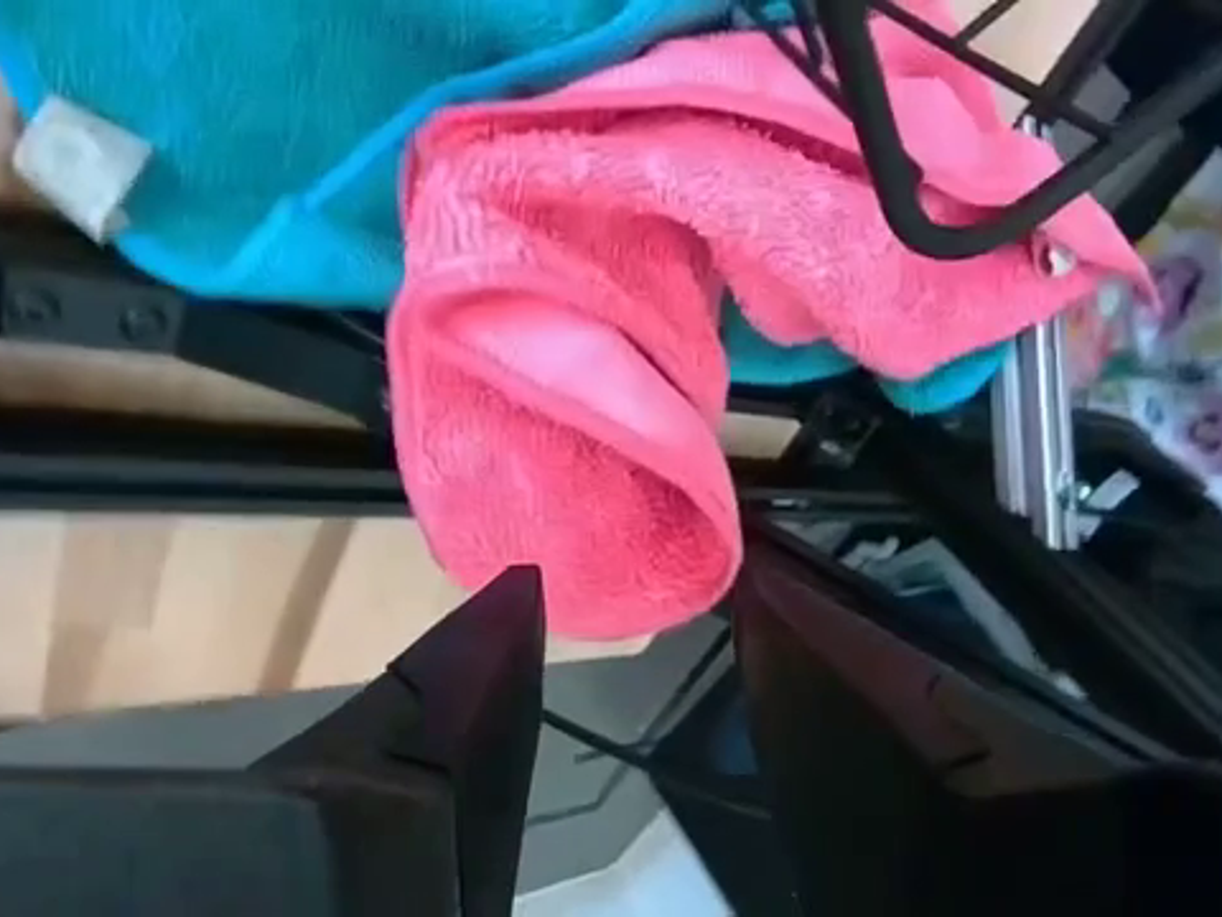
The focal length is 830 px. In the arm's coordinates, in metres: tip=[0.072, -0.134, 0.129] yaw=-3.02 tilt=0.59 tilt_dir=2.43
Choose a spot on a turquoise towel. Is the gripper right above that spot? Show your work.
Turquoise towel: pixel (263, 128)
Going straight down, the gripper lands at: (464, 314)
Error right in the picture ≈ -0.023 m
Error up in the picture ≈ 0.015 m
Picture right, in the arm's axes = (cos(yaw), sin(yaw)) = (cos(-3.02), sin(-3.02)) = (-0.993, -0.121)
Picture up, in the arm's axes = (-sin(yaw), cos(yaw)) = (0.121, -0.993)
Move = error right × picture right + error up × picture up = -0.023 × (-0.993, -0.121) + 0.015 × (0.121, -0.993) = (0.025, -0.012) m
New position = tip + move = (0.072, -0.134) + (0.025, -0.012) = (0.097, -0.146) m
Distance to move = √(0.025² + (-0.012)²) = 0.028 m
Lined up (within 0.02 m)? 0.028 ≥ 0.02, so no
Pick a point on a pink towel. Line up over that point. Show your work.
Pink towel: pixel (568, 408)
Going straight down, the gripper lands at: (464, 314)
Error right in the picture ≈ 0.013 m
Error up in the picture ≈ -0.014 m
Picture right, in the arm's axes = (cos(yaw), sin(yaw)) = (cos(-3.02), sin(-3.02)) = (-0.993, -0.121)
Picture up, in the arm's axes = (-sin(yaw), cos(yaw)) = (0.121, -0.993)
Move = error right × picture right + error up × picture up = 0.013 × (-0.993, -0.121) + (-0.014) × (0.121, -0.993) = (-0.015, 0.012) m
New position = tip + move = (0.072, -0.134) + (-0.015, 0.012) = (0.057, -0.122) m
Distance to move = √((-0.015)² + 0.012²) = 0.019 m
Lined up already (within 0.02 m)? 0.019 < 0.02, so yes
